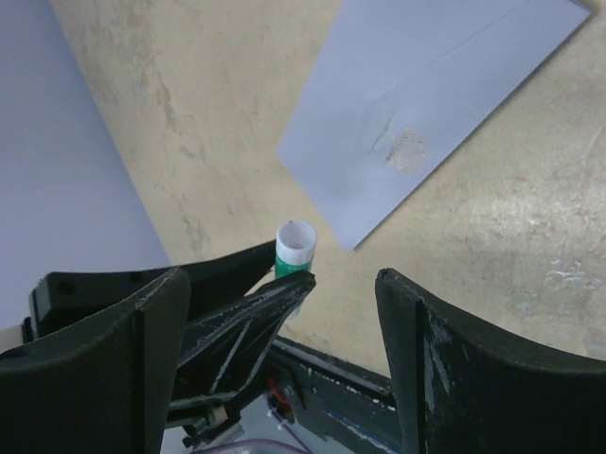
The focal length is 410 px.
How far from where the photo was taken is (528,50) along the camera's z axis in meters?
0.19

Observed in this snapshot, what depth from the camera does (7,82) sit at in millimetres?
660

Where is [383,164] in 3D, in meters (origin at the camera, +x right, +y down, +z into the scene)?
(0.053, -0.042, 0.275)

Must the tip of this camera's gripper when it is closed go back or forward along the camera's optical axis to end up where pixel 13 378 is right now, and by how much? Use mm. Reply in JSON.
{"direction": "back", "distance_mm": 97}

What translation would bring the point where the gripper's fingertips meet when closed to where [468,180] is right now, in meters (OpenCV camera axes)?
(0.101, -0.055, 0.090)

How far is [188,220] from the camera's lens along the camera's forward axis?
2.000 ft

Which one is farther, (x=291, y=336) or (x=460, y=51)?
(x=291, y=336)

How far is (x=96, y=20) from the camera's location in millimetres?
543

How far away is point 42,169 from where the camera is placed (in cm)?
69.0

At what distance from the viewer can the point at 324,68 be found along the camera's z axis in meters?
0.28

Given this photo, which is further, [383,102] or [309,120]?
[309,120]

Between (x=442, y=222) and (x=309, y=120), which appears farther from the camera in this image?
(x=309, y=120)

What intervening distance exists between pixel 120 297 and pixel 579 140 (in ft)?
0.73

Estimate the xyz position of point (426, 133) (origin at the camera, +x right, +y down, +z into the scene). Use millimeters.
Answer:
(71, -54, 242)

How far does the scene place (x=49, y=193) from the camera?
2.289 ft

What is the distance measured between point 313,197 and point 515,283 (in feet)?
0.55

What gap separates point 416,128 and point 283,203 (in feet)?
0.57

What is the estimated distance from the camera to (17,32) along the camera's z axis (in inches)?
26.32

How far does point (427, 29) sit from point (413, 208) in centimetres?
10.9

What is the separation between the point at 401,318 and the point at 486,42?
5.90 inches

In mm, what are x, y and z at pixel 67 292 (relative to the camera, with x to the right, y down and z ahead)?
(-109, 31, 186)

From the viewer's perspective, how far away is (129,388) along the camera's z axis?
89mm

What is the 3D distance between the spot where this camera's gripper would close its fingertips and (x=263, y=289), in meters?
0.05

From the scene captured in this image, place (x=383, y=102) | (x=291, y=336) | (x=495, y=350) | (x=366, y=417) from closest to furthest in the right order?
(x=495, y=350) < (x=383, y=102) < (x=366, y=417) < (x=291, y=336)

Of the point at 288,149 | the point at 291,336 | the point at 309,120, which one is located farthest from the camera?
the point at 291,336

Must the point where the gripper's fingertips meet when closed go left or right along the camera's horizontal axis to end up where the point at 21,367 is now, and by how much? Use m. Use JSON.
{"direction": "left", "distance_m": 0.032}
